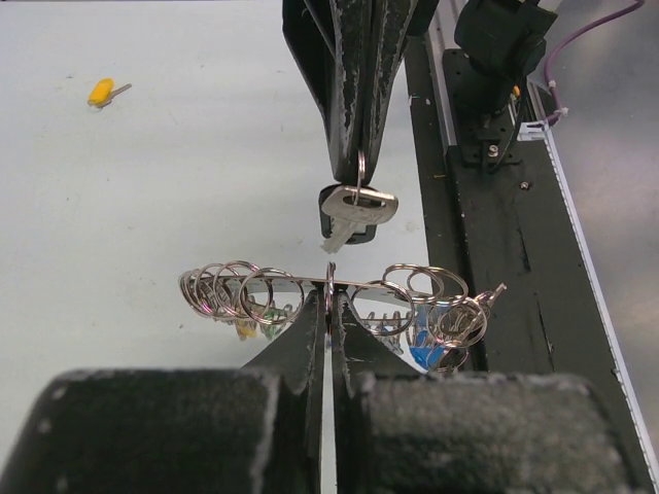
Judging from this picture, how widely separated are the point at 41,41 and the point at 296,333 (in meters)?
0.734

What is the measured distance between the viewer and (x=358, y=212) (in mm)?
146

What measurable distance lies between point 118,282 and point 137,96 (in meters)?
0.275

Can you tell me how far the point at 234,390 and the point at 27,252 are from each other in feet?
1.700

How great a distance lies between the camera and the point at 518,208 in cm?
43.8

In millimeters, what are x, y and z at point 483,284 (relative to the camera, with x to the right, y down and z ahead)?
(151, 34, 402)

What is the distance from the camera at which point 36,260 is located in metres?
0.431

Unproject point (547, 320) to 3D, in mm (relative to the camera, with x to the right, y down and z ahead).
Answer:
(205, 68, 383)

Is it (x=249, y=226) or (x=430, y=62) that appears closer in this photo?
(x=249, y=226)

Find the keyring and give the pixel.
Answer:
(258, 291)

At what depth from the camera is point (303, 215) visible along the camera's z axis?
0.447 meters

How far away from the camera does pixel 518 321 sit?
38.4 centimetres

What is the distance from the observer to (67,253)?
1.427 feet

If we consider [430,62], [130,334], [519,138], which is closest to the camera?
[130,334]

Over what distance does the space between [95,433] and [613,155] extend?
578mm

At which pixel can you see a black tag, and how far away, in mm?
(327, 196), 143 mm

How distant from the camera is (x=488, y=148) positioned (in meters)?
0.467

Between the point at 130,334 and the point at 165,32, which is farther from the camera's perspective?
the point at 165,32

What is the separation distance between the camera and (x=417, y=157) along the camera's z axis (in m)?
0.489
